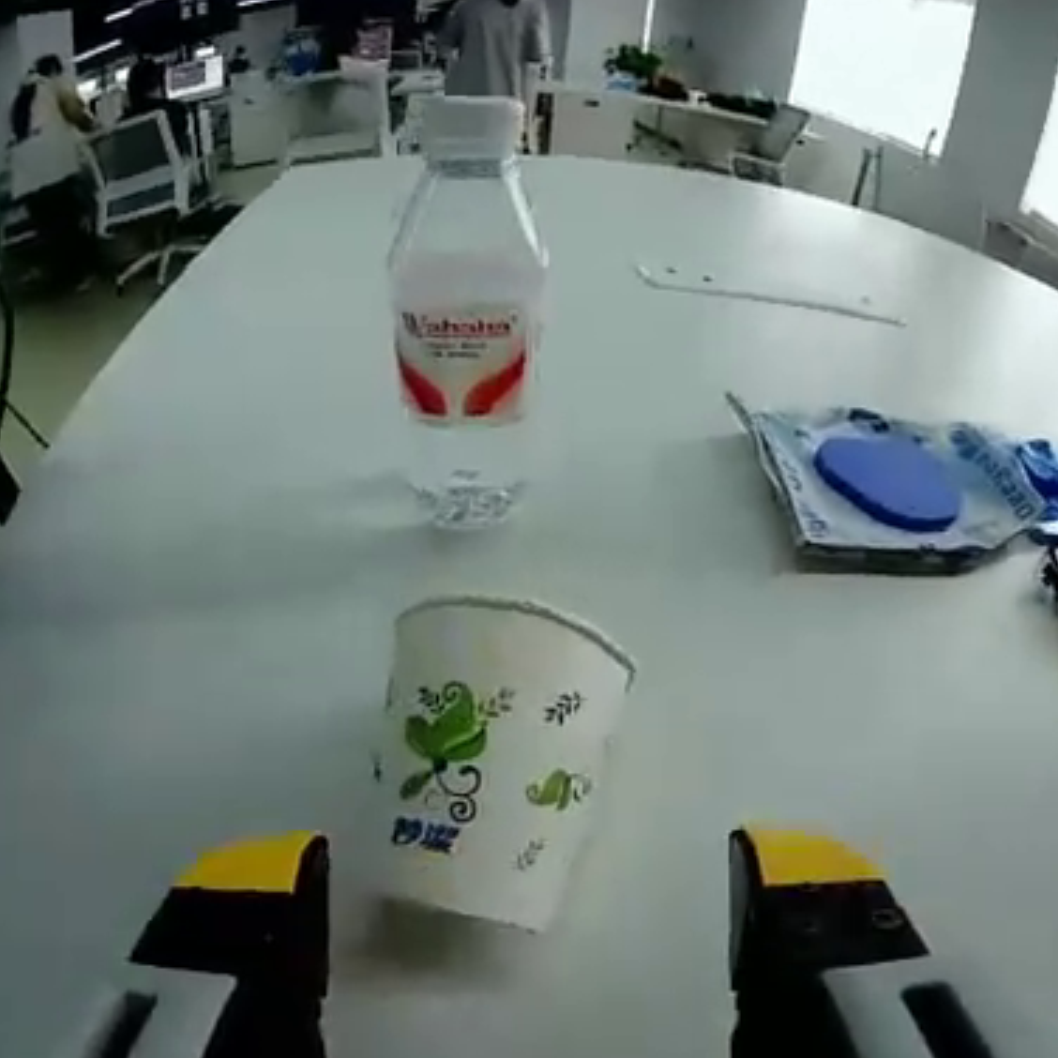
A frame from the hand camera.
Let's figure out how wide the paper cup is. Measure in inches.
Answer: 2.3 in
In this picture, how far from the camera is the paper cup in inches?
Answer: 5.8 in
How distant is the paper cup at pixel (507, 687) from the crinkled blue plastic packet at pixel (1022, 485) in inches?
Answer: 14.4 in
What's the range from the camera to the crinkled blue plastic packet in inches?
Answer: 11.3 in
